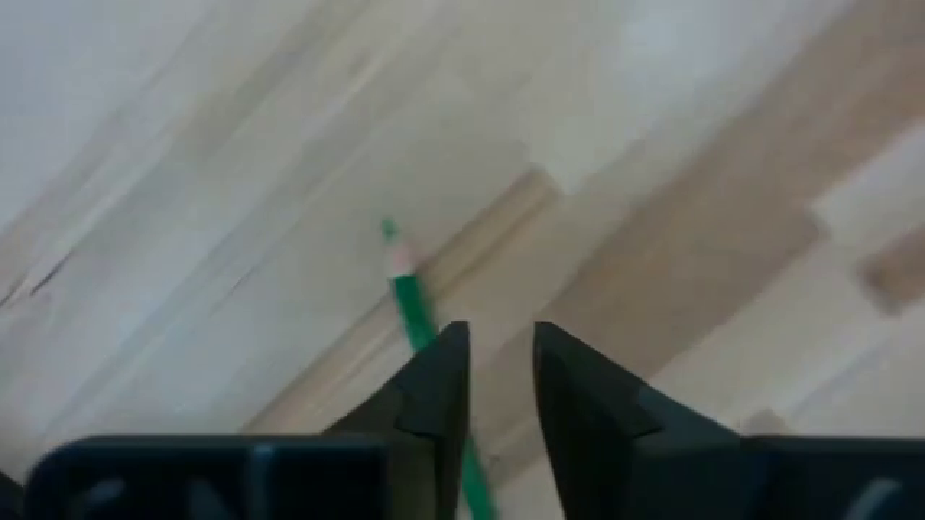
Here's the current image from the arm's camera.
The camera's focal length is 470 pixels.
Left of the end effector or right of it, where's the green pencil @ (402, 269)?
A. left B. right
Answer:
A.
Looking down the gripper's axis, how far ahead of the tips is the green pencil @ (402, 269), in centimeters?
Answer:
1.6 cm
